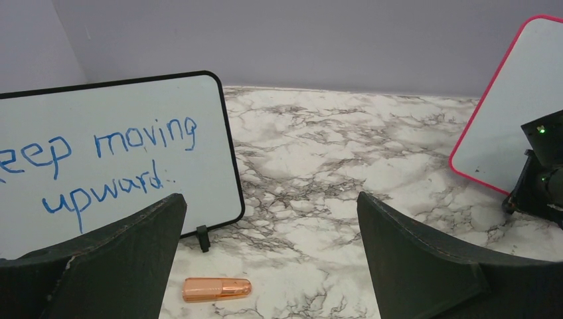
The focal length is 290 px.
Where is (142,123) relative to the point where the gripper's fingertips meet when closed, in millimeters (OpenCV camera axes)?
(-166, -66, 199)

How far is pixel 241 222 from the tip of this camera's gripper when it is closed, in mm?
306

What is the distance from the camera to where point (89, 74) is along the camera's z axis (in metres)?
0.643

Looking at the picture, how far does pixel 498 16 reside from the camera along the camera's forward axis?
0.650 meters

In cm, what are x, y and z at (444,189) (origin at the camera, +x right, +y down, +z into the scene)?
(30.2, 5.0, 53.9)

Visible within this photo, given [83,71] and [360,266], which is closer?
[360,266]

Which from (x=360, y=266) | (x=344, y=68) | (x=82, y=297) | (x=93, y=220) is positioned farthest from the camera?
(x=344, y=68)

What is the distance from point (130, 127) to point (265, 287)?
26.5cm

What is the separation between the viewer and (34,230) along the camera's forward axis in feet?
1.063

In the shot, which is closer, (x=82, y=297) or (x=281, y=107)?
(x=82, y=297)

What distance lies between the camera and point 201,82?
36.5 cm

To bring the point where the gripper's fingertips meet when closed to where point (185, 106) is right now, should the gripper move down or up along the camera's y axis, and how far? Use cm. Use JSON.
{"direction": "up", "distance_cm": 9.0}

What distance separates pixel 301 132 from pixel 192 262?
332 mm

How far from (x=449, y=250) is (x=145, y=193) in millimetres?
360

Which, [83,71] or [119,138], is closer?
[119,138]

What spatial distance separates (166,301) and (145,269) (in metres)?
0.299

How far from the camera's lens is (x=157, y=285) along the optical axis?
0.374 ft

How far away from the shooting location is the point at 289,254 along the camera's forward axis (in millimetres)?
416

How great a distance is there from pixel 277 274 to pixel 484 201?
414mm

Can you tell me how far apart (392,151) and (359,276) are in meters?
0.289

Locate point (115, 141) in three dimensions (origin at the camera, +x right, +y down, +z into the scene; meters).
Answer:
(-0.201, -0.025, 0.341)

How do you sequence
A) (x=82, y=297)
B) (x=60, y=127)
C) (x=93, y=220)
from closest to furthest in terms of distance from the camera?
(x=82, y=297), (x=60, y=127), (x=93, y=220)

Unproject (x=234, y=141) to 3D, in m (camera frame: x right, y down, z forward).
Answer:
(-0.096, -0.041, 0.560)

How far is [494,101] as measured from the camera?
20.32 inches

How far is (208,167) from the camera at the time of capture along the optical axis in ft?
1.265

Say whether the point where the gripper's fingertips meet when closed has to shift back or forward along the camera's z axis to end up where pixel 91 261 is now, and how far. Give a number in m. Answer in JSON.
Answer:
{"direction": "back", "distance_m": 0.075}

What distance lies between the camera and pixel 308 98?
69.6 cm
